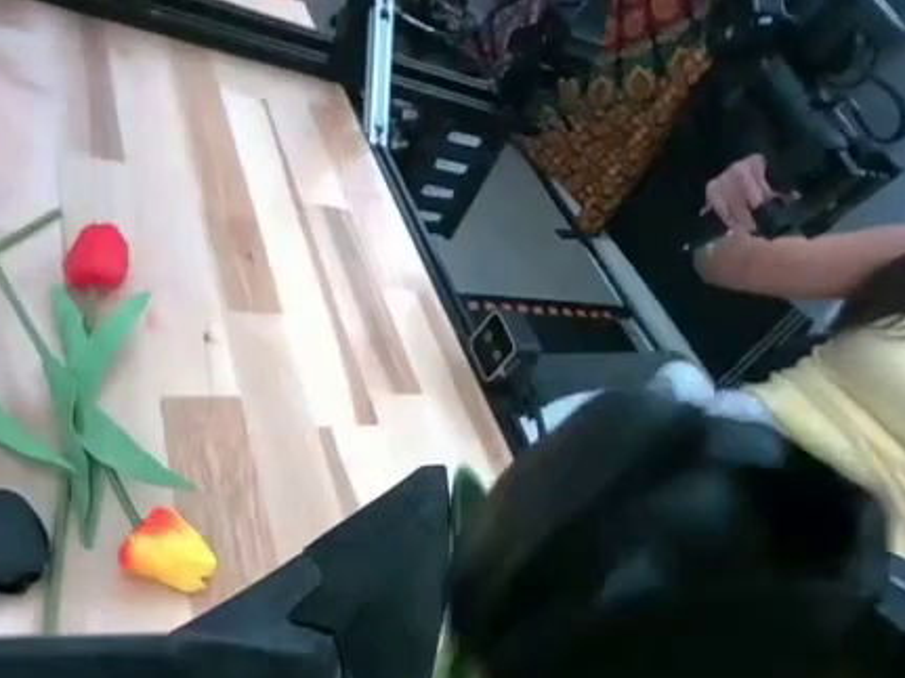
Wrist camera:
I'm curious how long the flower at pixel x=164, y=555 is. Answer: It's about 0.041 m long.
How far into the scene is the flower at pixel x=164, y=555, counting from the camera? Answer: 0.320 m, roughly.
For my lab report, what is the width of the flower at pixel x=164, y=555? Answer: 0.029 m or so.
